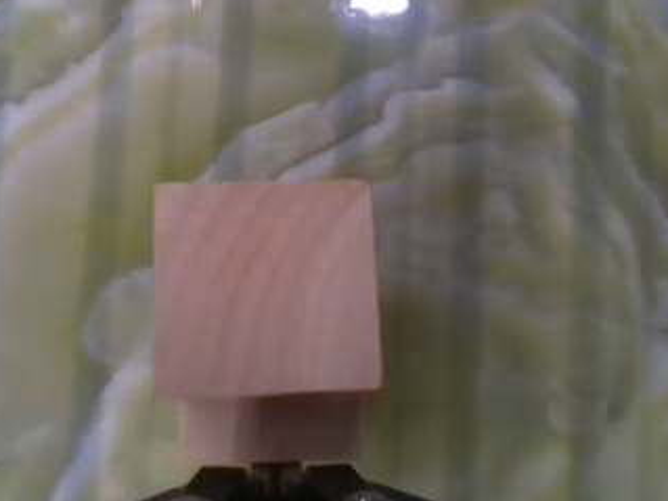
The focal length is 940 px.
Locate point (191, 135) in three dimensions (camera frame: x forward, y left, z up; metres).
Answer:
(0.311, 0.047, 0.038)

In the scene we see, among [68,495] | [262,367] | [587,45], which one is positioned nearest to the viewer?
[262,367]

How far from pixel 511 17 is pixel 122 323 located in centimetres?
16.5

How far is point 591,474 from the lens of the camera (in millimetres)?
310

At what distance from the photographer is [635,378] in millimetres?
313

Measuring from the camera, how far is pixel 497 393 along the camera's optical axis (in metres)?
0.310

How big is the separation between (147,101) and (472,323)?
0.425 feet

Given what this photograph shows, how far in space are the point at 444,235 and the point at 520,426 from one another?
2.59 inches

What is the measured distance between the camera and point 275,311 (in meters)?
0.164

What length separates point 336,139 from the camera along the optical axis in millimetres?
314

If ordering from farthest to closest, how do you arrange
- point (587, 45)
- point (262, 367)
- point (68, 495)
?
1. point (587, 45)
2. point (68, 495)
3. point (262, 367)

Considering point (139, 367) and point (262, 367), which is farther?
point (139, 367)

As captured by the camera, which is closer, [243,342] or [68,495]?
[243,342]

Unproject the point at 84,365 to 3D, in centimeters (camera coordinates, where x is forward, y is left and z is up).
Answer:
(30.2, 8.0, -3.7)

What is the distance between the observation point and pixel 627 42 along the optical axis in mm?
323

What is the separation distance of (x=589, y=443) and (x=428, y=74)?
0.430 ft

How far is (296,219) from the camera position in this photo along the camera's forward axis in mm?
167

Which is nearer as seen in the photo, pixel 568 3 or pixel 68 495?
pixel 68 495

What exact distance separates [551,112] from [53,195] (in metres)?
0.168

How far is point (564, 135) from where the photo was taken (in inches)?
12.55

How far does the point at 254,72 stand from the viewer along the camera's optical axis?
12.37 inches

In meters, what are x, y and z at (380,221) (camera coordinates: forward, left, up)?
(0.312, -0.015, 0.010)

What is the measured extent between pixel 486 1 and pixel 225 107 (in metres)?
0.096
